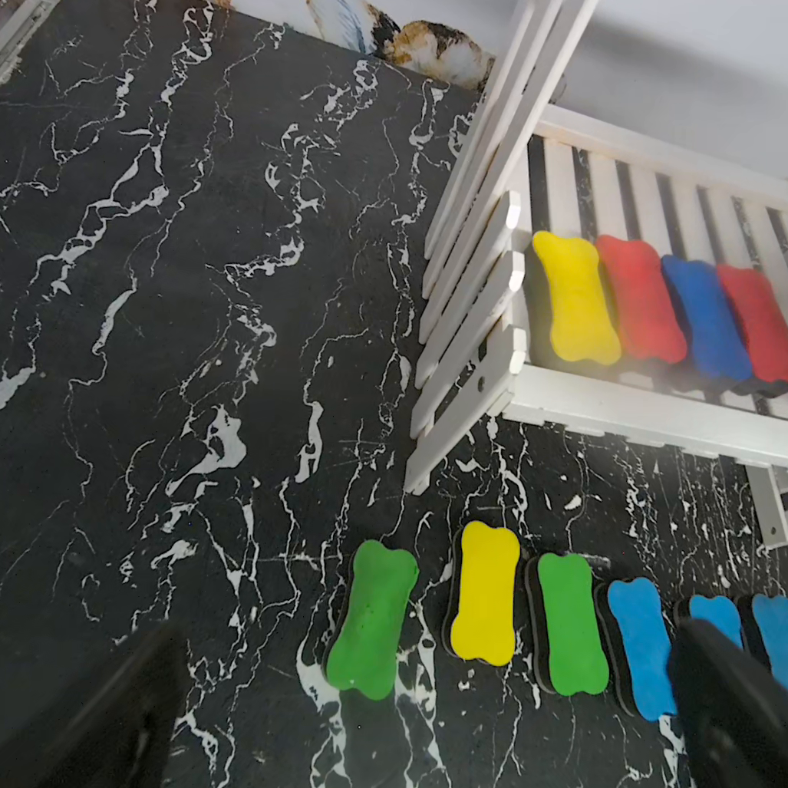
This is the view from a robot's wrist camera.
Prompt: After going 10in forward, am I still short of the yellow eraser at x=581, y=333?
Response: No

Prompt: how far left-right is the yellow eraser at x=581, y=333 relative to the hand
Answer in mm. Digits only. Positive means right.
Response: 70

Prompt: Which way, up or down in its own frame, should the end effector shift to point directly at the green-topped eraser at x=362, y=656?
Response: down

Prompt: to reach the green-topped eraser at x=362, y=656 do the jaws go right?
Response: No

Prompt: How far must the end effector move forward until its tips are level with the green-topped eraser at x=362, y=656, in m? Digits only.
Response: 0.114

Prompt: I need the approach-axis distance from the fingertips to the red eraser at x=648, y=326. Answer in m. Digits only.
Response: 0.168

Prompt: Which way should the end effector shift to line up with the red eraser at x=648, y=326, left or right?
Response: right

